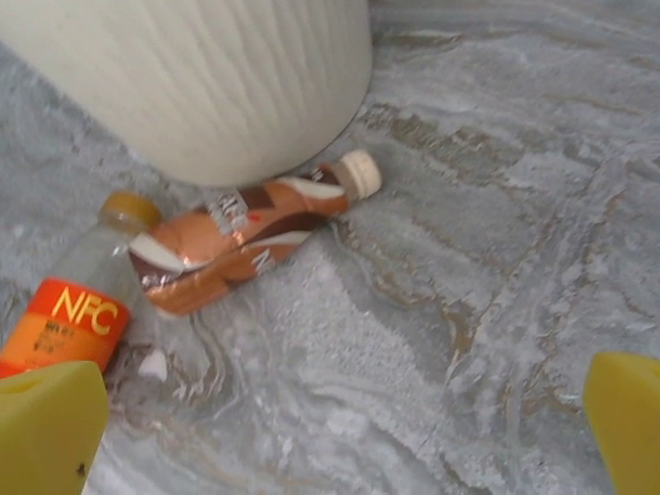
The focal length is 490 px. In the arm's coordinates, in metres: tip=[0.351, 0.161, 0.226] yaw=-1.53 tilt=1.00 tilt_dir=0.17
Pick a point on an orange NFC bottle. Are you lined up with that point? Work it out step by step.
Orange NFC bottle: pixel (68, 317)
Where the gripper would land if lowered straight down: (420, 448)
Gap right in the picture ≈ -0.196 m
Gap up in the picture ≈ 0.070 m
Picture right, in the arm's axes = (cos(yaw), sin(yaw)) = (cos(-1.53), sin(-1.53)) = (0.041, -0.999)
Picture up, in the arm's axes = (-sin(yaw), cos(yaw)) = (0.999, 0.041)
Move = gap right * picture right + gap up * picture up = -0.196 * (0.041, -0.999) + 0.070 * (0.999, 0.041) = (0.062, 0.199) m
New position = tip + move = (0.351, 0.161) + (0.062, 0.199) = (0.413, 0.360) m
Length of the move = sqrt(0.062^2 + 0.199^2) = 0.208 m
Lined up (within 0.02 m)? 0.208 >= 0.02, so no
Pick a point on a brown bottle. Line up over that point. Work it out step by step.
Brown bottle: pixel (246, 232)
Where the gripper would land if lowered straight down: (420, 448)
Gap right in the picture ≈ -0.090 m
Gap up in the picture ≈ 0.116 m
Picture right, in the arm's axes = (cos(yaw), sin(yaw)) = (cos(-1.53), sin(-1.53)) = (0.041, -0.999)
Picture up, in the arm's axes = (-sin(yaw), cos(yaw)) = (0.999, 0.041)
Move = gap right * picture right + gap up * picture up = -0.090 * (0.041, -0.999) + 0.116 * (0.999, 0.041) = (0.112, 0.095) m
New position = tip + move = (0.351, 0.161) + (0.112, 0.095) = (0.463, 0.256) m
Length of the move = sqrt(0.112^2 + 0.095^2) = 0.147 m
Lined up to begin with (within 0.02 m)? 0.147 >= 0.02, so no
